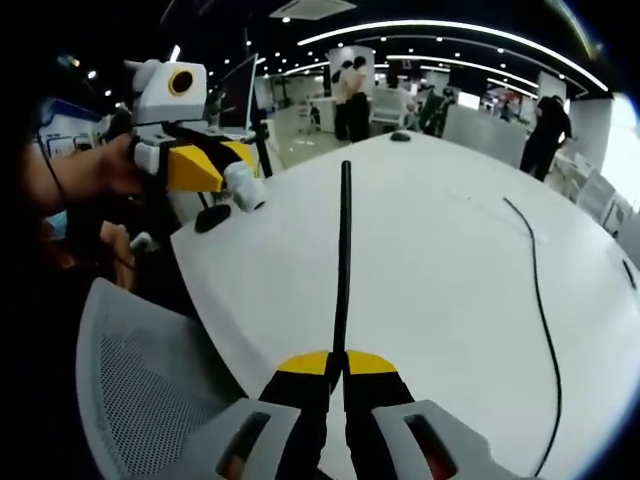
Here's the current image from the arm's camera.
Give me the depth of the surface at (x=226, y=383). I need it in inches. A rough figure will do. 8 inches or so.
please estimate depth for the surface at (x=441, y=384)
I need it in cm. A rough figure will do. Estimated at 18 centimetres.
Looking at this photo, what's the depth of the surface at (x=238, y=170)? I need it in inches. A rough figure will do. Roughly 4 inches from the viewpoint.
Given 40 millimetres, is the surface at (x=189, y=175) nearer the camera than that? No.
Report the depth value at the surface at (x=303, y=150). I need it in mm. The surface at (x=303, y=150) sits about 3210 millimetres away.
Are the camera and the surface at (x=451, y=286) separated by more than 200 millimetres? Yes.
